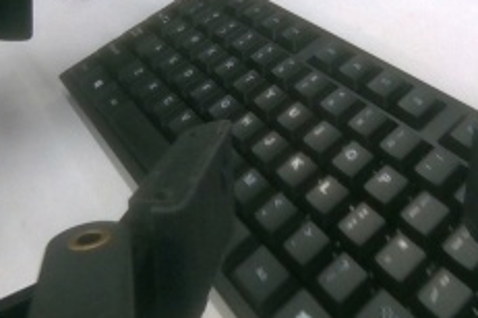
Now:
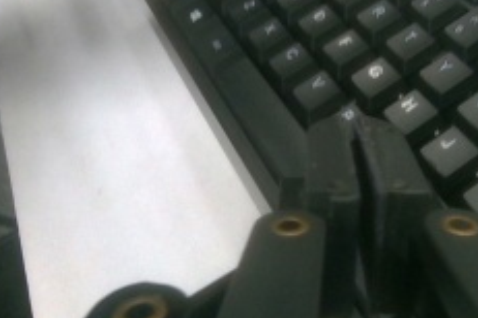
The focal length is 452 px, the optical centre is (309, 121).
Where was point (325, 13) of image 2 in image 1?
[193, 70]
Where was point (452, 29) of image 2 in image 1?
[276, 70]
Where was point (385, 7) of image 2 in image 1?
[234, 61]
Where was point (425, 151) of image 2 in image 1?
[254, 148]
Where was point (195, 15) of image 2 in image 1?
[98, 83]
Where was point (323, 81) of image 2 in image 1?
[189, 115]
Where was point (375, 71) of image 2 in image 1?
[225, 103]
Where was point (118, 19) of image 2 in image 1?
[38, 97]
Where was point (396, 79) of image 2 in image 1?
[238, 107]
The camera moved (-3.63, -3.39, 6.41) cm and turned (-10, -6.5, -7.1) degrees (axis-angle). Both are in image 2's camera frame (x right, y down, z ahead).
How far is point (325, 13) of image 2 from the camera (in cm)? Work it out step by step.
In image 1: (193, 70)
Lens distortion: small
Corrected for the turn = (193, 70) rotated by (10, 6.5, 7.1) degrees = (255, -21)
Shift in x = 255 - 325 = -70 px
Pixels from centre = 255 - 309 = -54 px
Depth = (focal length * move right - pixels from centre * move ahead) / shift = (452 * (-3.63) - (-54) * 6.41) / (-70) = (-1640.76 - (-346.14)) / (-70) = -1294.62 / (-70) = 18.5 cm
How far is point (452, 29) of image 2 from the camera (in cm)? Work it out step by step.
In image 1: (276, 70)
Lens distortion: small
Corrected for the turn = (276, 70) rotated by (10, 6.5, 7.1) degrees = (339, -13)
Shift in x = 339 - 452 = -113 px
Pixels from centre = 339 - 309 = 30 px
Depth = (focal length * move right - pixels from centre * move ahead) / shift = (452 * (-3.63) - 30 * 6.41) / (-113) = (-1640.76 - 192.3) / (-113) = -1833.06 / (-113) = 16.2 cm
